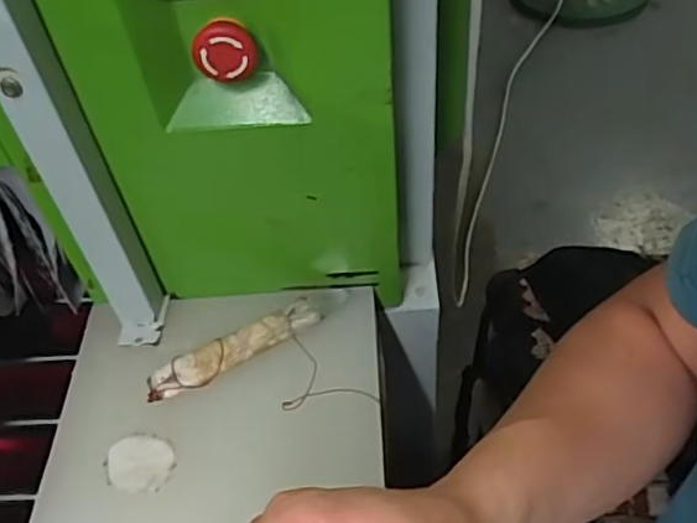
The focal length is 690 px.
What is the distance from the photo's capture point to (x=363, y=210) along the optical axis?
1.667 feet

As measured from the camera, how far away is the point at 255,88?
1.464 feet

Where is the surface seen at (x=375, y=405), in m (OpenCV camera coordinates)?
(0.019, 0.103, 0.493)

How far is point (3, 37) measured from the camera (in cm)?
36.5

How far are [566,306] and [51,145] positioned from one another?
0.635 m

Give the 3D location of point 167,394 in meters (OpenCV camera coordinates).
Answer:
(-0.133, 0.098, 0.506)

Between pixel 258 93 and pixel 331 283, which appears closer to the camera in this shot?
pixel 258 93

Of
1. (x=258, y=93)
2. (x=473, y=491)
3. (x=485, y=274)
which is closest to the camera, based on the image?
(x=473, y=491)

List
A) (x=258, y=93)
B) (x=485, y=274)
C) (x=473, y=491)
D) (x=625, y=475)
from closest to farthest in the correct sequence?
(x=473, y=491), (x=625, y=475), (x=258, y=93), (x=485, y=274)

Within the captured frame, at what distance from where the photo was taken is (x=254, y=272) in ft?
1.836

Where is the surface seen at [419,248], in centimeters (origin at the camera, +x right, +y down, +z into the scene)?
(6.3, -1.2, 61.7)

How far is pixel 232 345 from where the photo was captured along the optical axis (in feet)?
1.725

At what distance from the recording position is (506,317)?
2.744ft

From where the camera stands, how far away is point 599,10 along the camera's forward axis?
7.487 feet

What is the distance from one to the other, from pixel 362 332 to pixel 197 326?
0.133 m

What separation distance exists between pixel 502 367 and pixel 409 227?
0.397m

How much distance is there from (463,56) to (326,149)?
0.598 feet

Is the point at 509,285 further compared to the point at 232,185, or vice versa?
the point at 509,285

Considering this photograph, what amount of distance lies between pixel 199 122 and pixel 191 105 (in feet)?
0.040

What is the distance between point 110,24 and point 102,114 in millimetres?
62

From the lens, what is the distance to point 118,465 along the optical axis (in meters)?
0.478

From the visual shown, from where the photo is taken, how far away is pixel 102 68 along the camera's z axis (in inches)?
16.30

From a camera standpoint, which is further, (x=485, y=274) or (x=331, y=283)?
(x=485, y=274)
